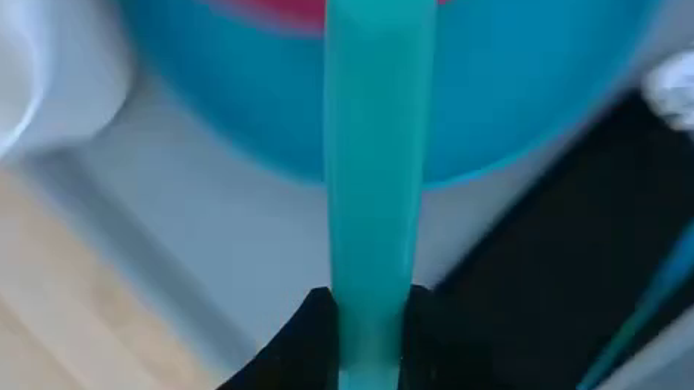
**Question:** Which is nearer to us in this shot, the teal-handled utensil at (381, 133) or the spot at (114, 61)?
[A] the teal-handled utensil at (381, 133)
[B] the spot at (114, 61)
**Answer:** A

**Question:** Depth estimate for the spot at (533, 107), please.
[A] 10 inches
[B] 3 inches
[C] 5 inches
[D] 7 inches
**Answer:** A

**Question:** How far is the teal handle at (375, 259) from where the picture was taken?
[A] 4 inches
[B] 7 inches
**Answer:** A

